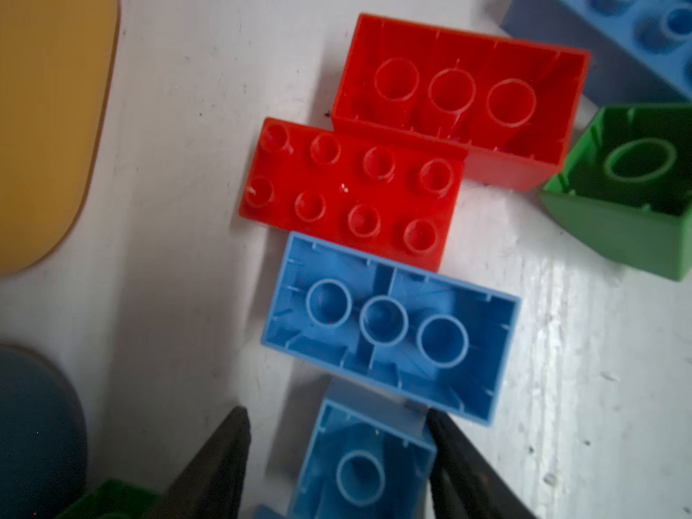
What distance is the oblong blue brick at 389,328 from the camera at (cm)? 8.6 cm
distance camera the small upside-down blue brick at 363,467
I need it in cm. 8.6 cm
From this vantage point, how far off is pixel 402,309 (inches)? 3.2 in
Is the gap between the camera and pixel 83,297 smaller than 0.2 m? yep
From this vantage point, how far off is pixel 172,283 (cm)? 11.1 cm
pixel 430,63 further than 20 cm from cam nope
